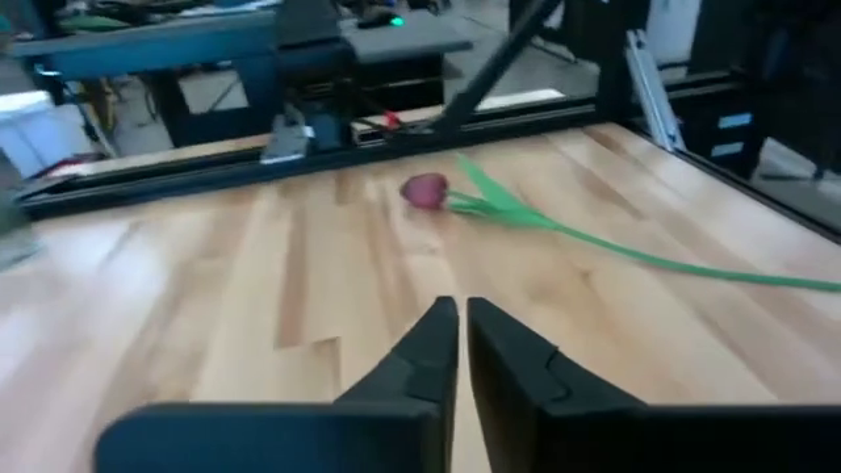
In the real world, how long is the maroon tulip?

approximately 4.6 cm

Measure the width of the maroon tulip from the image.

approximately 3.2 cm

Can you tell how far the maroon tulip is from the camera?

approximately 39.9 cm

